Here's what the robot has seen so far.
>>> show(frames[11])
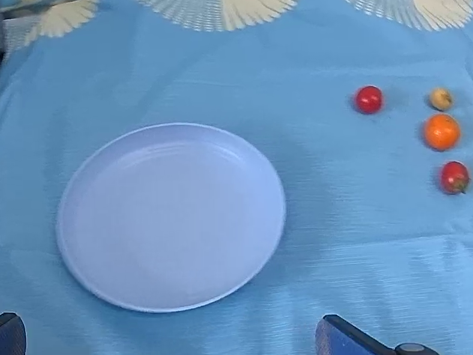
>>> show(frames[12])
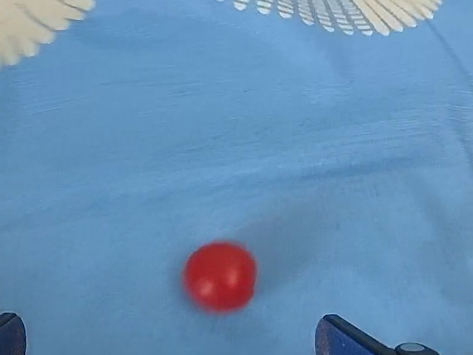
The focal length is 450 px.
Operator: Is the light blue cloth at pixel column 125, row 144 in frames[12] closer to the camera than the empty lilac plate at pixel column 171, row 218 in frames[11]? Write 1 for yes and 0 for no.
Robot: 1
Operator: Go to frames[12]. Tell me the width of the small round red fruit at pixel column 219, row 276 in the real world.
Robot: 3.1 centimeters.
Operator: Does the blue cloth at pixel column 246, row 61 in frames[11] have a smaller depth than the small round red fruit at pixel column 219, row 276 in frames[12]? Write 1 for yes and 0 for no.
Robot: 0
